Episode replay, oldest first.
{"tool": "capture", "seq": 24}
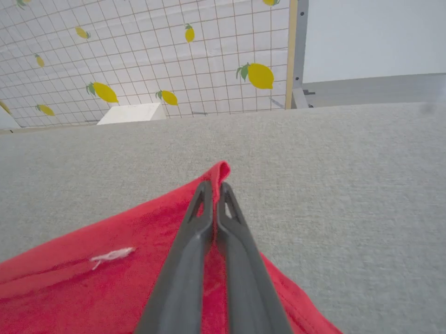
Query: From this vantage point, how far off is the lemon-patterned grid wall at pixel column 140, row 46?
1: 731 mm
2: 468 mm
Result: 1
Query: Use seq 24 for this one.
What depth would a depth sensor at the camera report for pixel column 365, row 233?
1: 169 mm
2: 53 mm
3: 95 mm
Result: 1
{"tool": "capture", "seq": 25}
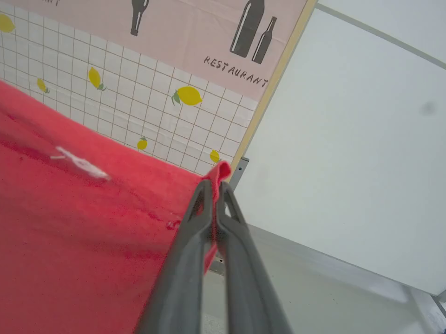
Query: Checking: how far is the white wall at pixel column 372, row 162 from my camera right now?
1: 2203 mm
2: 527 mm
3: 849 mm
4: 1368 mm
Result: 3
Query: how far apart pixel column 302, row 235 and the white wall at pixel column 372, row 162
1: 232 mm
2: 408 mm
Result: 2
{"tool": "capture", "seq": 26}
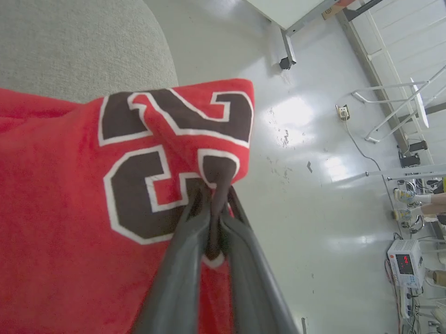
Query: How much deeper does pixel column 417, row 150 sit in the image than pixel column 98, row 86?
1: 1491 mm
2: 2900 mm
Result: 2
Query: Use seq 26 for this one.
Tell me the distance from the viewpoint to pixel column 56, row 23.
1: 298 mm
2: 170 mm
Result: 2
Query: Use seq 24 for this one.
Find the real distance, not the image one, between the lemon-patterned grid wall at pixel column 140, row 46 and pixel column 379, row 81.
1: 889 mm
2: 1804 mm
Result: 1
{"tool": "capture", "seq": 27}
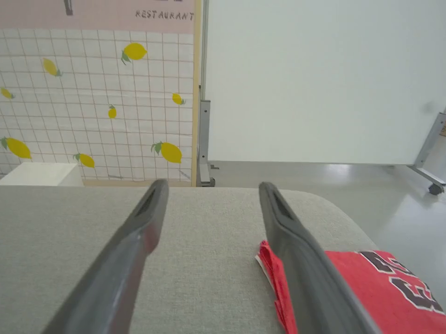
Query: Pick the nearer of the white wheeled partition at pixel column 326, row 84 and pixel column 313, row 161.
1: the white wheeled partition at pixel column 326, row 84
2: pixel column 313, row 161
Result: 1
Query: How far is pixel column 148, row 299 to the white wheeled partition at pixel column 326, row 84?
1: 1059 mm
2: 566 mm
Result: 1
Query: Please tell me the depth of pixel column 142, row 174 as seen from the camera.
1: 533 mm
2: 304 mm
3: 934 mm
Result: 3
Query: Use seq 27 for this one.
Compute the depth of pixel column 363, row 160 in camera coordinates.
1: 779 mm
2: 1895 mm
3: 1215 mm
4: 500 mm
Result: 3
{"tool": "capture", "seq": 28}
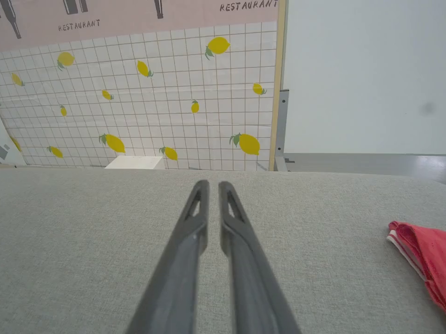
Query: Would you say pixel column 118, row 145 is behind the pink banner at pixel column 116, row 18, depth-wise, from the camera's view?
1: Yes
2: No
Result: 1
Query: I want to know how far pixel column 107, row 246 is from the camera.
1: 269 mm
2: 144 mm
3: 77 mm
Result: 1
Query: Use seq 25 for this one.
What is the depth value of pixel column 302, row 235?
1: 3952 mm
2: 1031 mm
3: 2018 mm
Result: 2
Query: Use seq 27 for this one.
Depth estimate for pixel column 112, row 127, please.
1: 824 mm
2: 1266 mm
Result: 1
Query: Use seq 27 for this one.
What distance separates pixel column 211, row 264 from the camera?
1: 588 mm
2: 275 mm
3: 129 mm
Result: 2
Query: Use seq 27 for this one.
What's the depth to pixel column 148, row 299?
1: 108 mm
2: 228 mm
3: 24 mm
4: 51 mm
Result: 2
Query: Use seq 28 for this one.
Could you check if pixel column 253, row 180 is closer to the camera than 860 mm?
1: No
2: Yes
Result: 2
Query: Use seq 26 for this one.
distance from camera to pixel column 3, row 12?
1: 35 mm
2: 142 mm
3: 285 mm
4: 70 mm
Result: 2
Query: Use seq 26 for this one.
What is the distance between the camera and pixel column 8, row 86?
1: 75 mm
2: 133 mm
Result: 2
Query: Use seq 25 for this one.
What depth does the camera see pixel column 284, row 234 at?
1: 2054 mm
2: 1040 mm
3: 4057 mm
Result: 2
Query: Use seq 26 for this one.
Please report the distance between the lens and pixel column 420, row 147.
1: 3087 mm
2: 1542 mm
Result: 1
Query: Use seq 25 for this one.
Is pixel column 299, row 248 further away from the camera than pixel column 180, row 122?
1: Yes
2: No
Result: 1
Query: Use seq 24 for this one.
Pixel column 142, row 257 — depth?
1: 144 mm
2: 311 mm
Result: 1
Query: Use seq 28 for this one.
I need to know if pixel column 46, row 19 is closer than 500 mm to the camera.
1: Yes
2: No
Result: 2
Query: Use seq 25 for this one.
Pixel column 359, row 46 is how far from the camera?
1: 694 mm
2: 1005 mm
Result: 1
